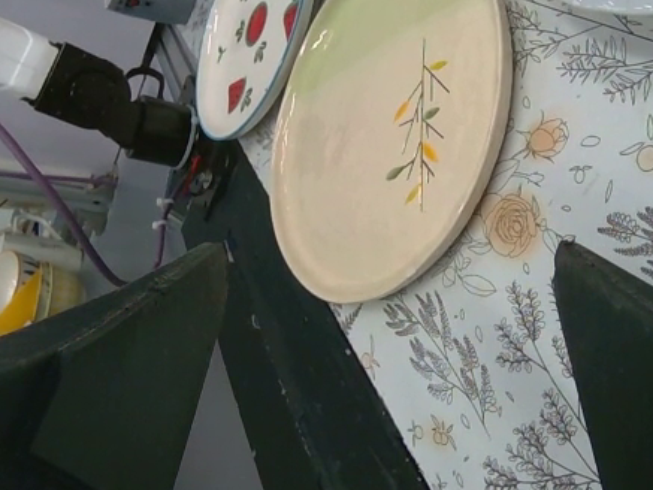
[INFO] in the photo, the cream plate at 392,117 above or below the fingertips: Above
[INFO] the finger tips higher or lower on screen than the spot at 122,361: Higher
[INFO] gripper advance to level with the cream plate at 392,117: 0.15 m
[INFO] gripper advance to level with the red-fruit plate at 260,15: 0.35 m
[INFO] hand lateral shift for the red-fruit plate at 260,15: Left: 0.11 m
